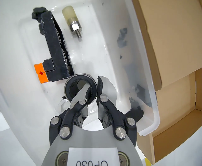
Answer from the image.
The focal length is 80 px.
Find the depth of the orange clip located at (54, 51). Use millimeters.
114 millimeters

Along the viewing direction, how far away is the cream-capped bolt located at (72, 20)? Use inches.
5.9 inches

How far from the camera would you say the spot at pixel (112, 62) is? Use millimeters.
190 millimeters

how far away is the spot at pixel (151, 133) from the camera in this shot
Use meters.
0.158 meters

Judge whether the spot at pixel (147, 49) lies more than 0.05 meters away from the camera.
yep

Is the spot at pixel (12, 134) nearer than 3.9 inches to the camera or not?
nope

